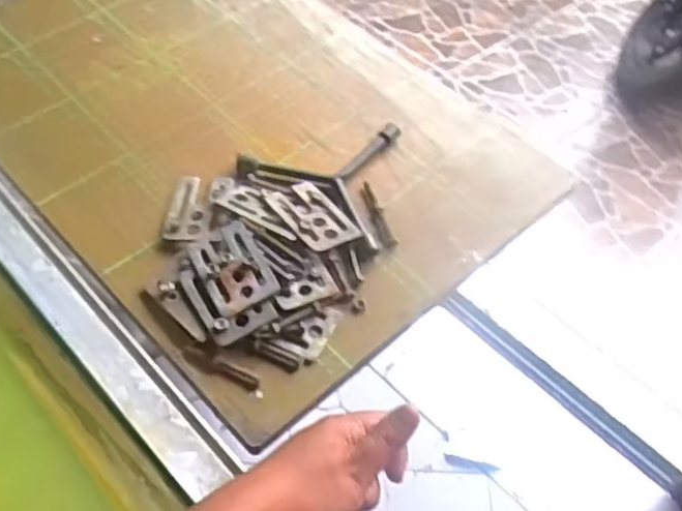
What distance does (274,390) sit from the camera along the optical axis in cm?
55.3

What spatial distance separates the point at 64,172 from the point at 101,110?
0.288 feet

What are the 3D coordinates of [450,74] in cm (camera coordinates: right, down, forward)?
(31.8, -52.5, 216.1)

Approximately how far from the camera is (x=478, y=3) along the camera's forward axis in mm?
2404

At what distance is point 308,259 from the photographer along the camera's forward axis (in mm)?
604

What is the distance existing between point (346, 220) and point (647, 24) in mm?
1893

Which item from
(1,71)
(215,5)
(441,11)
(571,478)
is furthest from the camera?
(441,11)

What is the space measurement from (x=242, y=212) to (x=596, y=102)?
1.820 metres

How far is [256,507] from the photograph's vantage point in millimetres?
375

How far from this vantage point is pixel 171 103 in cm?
72.5

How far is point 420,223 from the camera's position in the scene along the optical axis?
25.79 inches

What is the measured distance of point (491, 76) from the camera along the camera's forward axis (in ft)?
7.246

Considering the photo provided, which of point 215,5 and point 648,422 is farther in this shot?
point 648,422

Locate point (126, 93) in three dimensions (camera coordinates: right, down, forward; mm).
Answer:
(-214, -162, 729)

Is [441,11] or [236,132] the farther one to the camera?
[441,11]

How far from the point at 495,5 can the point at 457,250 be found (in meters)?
1.986

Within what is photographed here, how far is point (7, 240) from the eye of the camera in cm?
58.1

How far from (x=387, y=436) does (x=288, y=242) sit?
230 mm

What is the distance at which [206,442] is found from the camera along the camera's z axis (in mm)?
496

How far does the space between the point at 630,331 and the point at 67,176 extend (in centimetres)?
142.8

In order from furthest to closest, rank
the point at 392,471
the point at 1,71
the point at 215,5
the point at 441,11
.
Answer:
the point at 441,11, the point at 215,5, the point at 1,71, the point at 392,471

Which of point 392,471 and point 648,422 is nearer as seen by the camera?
point 392,471

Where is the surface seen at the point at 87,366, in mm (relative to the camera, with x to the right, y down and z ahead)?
(-183, 80, 525)
